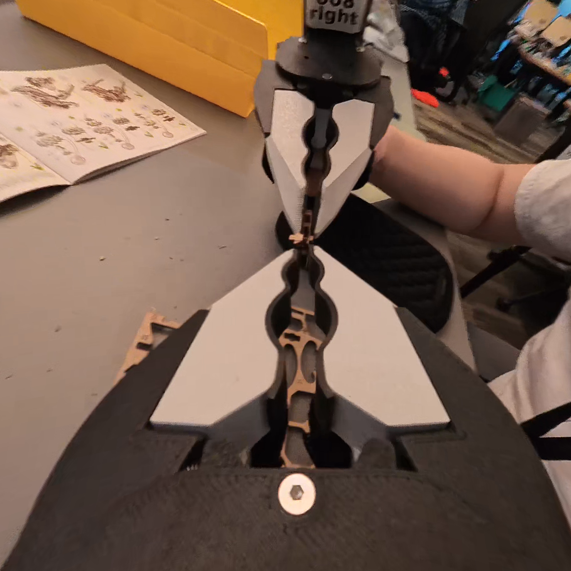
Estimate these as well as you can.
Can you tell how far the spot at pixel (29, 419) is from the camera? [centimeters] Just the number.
15.8
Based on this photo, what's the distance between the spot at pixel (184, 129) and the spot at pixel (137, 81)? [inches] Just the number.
3.7
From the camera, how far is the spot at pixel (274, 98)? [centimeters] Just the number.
19.2
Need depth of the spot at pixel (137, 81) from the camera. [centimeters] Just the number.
35.9
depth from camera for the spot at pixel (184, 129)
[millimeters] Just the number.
334
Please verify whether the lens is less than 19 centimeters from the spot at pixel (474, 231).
nope
